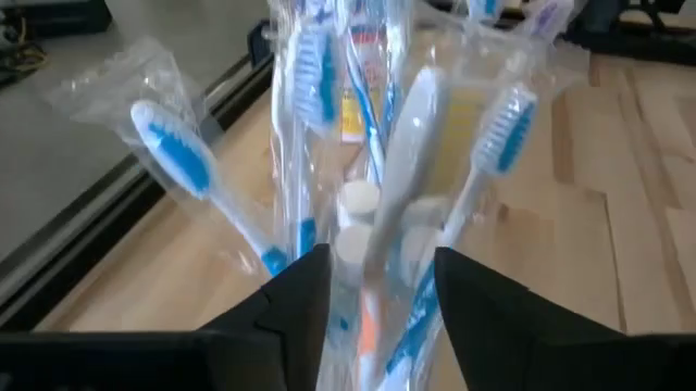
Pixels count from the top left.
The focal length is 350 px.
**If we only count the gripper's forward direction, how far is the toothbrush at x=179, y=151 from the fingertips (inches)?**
Roughly 0.3 inches.

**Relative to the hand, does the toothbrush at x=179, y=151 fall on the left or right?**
Left.

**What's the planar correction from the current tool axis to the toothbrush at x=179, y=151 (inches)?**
2.4 inches to the left, then 1.3 inches up.

